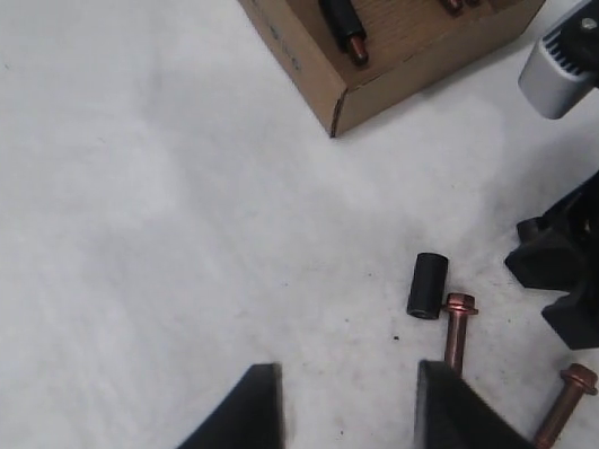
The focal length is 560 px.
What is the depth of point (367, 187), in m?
0.318
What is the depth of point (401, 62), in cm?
29.2
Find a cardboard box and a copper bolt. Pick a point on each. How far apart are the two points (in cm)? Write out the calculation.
Cardboard box: pixel (317, 68), depth ≈ 29.4 cm
Copper bolt: pixel (581, 380), depth ≈ 29.3 cm
Difference across the image ≈ 21.4 cm
Depth difference = 29.4 − 29.3 = 0.1 cm
Total distance = √(difference across the image² + depth difference²) = √(21.4² + 0.1²) = 21.4 cm
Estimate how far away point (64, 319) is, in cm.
28.1
